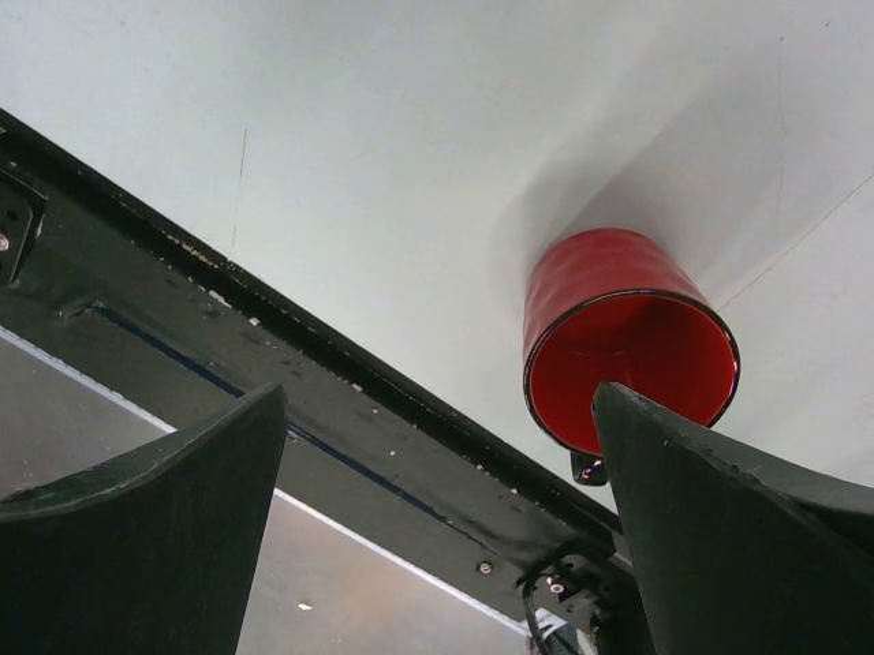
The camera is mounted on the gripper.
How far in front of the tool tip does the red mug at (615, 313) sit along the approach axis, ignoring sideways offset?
approximately 113 mm

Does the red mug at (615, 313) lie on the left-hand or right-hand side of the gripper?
right

